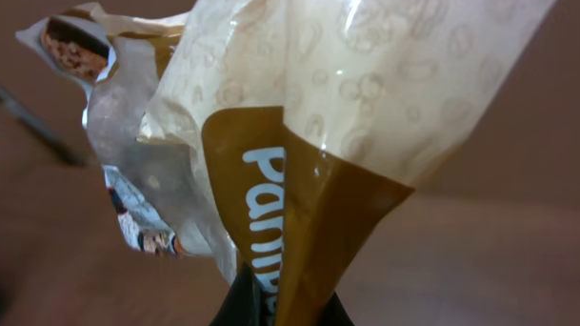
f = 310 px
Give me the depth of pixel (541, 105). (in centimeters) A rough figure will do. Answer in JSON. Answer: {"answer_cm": 34}
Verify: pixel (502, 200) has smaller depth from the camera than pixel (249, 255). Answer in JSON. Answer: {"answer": false}
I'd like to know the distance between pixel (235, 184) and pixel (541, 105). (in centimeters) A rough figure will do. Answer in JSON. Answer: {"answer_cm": 40}
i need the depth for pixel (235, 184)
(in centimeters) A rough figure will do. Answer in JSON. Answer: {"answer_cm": 8}
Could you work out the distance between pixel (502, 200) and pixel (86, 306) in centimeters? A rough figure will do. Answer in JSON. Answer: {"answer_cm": 68}
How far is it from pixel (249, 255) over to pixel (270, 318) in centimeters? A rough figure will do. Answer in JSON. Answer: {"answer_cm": 2}
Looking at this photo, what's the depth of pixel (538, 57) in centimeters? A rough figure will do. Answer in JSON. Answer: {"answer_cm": 30}
